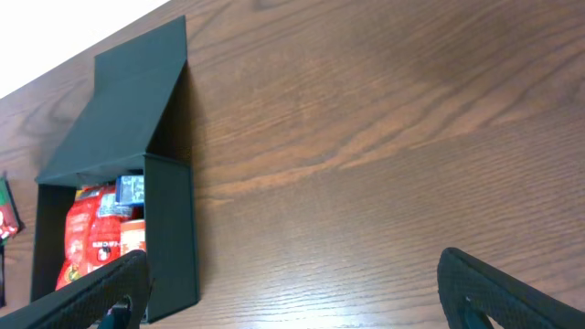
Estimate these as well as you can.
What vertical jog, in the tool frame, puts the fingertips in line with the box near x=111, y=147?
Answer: Down by 6.6 cm
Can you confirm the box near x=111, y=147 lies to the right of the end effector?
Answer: No
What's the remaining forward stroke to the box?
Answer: 27.5 cm
